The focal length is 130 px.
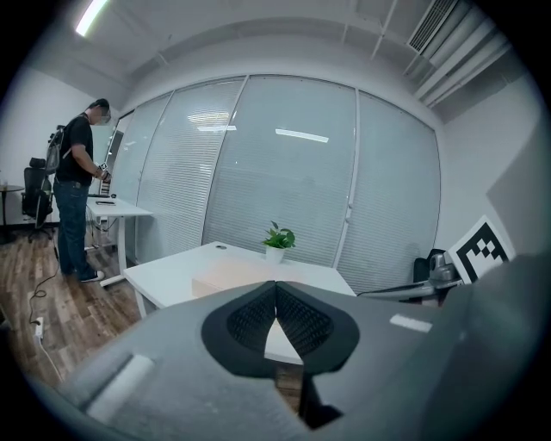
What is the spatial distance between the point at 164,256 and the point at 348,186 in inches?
71.70

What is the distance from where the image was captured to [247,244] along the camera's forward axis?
0.972 m

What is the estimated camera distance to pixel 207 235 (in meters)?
1.008

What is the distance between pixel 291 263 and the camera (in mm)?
721

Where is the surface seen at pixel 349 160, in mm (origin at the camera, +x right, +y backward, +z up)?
(571, -871, 449)

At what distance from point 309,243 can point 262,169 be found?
65.5cm

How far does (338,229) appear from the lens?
2.930 feet

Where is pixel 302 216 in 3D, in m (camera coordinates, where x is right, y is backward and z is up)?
(0.200, -0.919, 0.016)

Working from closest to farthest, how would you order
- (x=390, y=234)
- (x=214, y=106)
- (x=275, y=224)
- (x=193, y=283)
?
(x=193, y=283)
(x=275, y=224)
(x=390, y=234)
(x=214, y=106)

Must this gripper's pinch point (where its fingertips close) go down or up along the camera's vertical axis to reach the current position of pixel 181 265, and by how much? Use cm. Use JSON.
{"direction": "down", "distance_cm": 12.5}

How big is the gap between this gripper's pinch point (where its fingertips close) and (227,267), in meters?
0.344

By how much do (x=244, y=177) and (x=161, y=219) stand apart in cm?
97.4

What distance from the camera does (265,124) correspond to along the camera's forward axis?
36.67 inches

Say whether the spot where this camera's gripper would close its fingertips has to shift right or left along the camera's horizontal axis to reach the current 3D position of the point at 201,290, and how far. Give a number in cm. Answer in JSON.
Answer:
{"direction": "left", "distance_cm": 20.0}

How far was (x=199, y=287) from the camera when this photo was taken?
29.0 centimetres

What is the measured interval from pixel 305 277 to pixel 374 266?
0.749 metres

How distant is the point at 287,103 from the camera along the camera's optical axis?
0.909 metres

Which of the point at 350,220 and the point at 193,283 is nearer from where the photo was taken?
the point at 193,283

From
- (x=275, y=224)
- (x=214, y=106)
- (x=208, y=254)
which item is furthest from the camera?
(x=214, y=106)

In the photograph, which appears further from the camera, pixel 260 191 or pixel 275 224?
pixel 260 191

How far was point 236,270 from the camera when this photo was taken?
0.387 metres

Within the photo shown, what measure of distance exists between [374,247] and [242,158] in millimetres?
1270

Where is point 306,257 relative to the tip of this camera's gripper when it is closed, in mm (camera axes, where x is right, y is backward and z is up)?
(230, -814, -237)

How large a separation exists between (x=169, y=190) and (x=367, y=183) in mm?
1753

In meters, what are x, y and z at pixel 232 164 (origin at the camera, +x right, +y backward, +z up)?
(-0.343, -0.969, 0.441)

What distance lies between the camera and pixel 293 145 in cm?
91.2

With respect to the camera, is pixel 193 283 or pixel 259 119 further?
pixel 259 119
